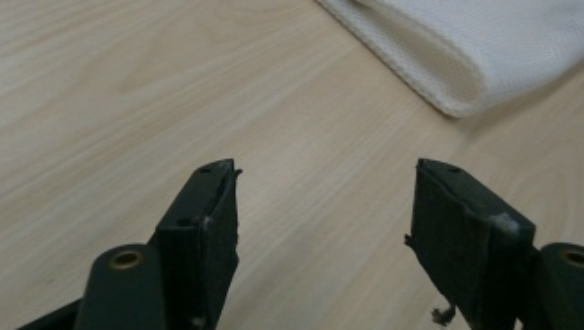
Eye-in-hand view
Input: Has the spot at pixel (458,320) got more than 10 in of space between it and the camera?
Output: No
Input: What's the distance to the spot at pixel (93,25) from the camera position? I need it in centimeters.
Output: The depth is 19.3 cm.
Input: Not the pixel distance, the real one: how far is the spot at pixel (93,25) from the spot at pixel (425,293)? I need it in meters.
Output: Close to 0.199 m.
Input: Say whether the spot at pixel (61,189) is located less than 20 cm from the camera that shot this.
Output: Yes
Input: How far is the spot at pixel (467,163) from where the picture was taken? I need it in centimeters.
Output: Its depth is about 19.9 cm.
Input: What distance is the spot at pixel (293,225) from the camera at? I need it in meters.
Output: Depth: 0.158 m.
